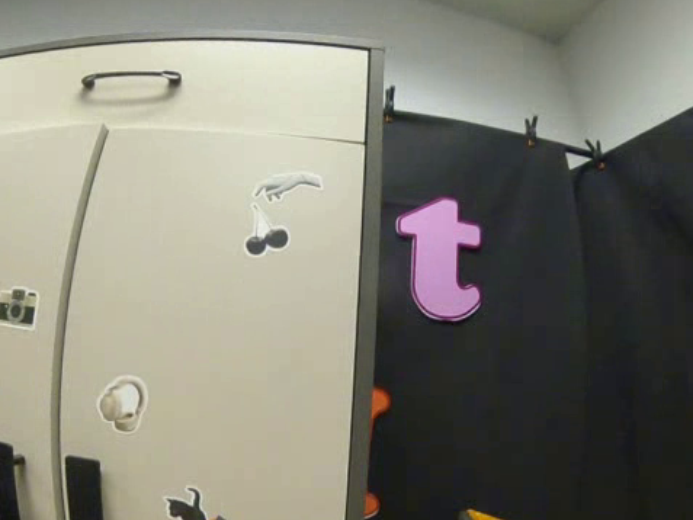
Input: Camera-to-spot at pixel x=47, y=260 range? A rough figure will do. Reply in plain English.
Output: The z-distance from the camera to the spot at pixel x=47, y=260 is 33 cm.
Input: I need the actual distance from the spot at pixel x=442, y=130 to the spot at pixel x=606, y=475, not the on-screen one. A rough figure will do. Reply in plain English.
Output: Taking depth into account, the spot at pixel x=442, y=130 and the spot at pixel x=606, y=475 are 94 cm apart.
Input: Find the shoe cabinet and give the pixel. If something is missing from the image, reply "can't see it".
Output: x=163, y=379
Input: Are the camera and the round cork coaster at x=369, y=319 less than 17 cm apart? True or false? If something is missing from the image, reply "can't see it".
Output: can't see it
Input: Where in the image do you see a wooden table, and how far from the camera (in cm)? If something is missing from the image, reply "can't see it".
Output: can't see it
